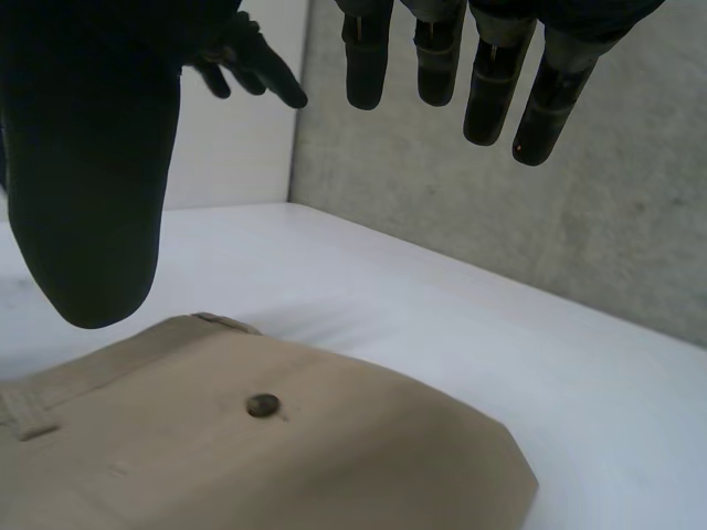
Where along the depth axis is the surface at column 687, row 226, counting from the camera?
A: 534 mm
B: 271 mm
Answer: A: 534 mm
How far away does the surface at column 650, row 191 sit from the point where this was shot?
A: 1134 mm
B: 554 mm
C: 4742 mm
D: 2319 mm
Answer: B: 554 mm
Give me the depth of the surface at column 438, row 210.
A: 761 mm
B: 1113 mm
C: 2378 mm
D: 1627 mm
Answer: A: 761 mm
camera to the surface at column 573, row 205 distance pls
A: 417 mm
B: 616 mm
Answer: B: 616 mm
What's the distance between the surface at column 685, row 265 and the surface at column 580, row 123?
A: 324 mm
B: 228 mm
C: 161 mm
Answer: B: 228 mm
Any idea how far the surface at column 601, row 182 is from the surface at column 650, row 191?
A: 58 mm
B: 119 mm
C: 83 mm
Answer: A: 58 mm
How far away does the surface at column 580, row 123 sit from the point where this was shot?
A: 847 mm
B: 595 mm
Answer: B: 595 mm
